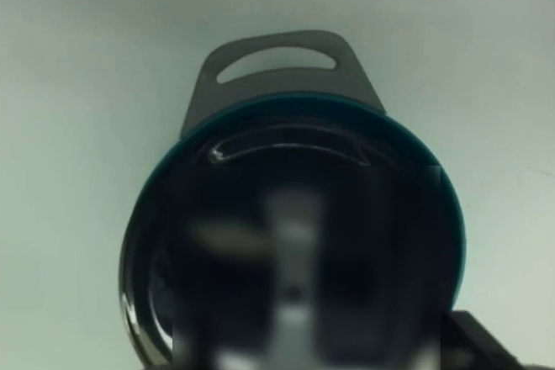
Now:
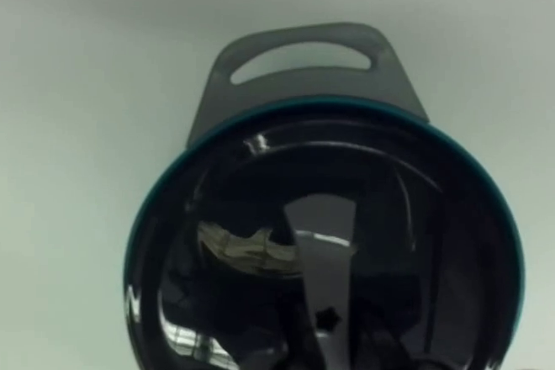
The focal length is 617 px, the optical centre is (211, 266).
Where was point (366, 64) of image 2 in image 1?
[331, 64]
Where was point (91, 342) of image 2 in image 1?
[87, 319]
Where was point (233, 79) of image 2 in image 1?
[219, 79]
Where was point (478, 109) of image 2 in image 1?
[432, 104]
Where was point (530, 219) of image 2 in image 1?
[478, 201]
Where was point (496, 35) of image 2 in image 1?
[447, 39]
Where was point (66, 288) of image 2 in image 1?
[64, 270]
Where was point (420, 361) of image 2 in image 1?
on the gripper
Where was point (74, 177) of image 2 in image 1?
[70, 168]
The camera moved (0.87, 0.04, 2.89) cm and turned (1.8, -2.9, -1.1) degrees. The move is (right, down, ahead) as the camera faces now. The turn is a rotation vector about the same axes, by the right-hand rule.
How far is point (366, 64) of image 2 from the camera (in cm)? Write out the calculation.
Match in image 1: (331, 64)
Lens distortion: small
Corrected for the turn = (331, 64) rotated by (-1.8, 2.9, 1.1) degrees = (366, 86)
Parallax in y = 86 − 64 = 22 px
Pixels from centre = 86 − 266 = -180 px
Depth = (focal length × move down − pixels from centre × move ahead) / parallax = (617 × 0.04 − (-180) × 2.89) / 22 = (24.68 − (-520.2)) / 22 = 544.88 / 22 = 24.8 cm
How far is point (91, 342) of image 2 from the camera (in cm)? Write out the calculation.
Match in image 1: (87, 319)
Lens distortion: small
Corrected for the turn = (87, 319) rotated by (-1.8, 2.9, 1.1) degrees = (118, 336)
Parallax in x = 118 − 91 = 27 px
Pixels from centre = 118 − 211 = -93 px
Depth = (focal length × move right − pixels from centre × move ahead) / parallax = (617 × 0.87 − (-93) × 2.89) / 27 = (536.79 − (-268.77)) / 27 = 805.56 / 27 = 29.8 cm
